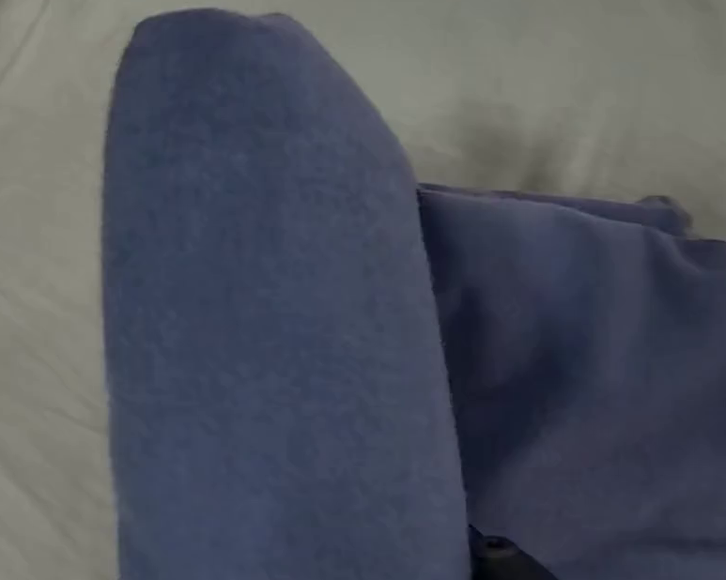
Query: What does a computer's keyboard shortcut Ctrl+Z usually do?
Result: It usually undoes the last action.
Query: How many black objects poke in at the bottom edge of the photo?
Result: Just one
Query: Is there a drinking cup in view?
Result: No, there is no drinking cup in view.
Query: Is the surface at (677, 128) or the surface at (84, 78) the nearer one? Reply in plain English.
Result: The surface at (84, 78) is closer to the camera.
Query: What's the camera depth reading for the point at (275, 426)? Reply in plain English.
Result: Somewhere near 7.0 centimeters.
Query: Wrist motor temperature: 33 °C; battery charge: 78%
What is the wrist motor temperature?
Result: The wrist motor temperature is 33 °C.
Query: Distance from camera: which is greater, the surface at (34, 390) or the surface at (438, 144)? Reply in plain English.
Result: Farther: the surface at (438, 144)
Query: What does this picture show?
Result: It shows folded blue fabric lying on a wrinkled, greyish sheet.
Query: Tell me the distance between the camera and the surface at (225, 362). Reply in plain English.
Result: The depth is 7.1 centimeters.
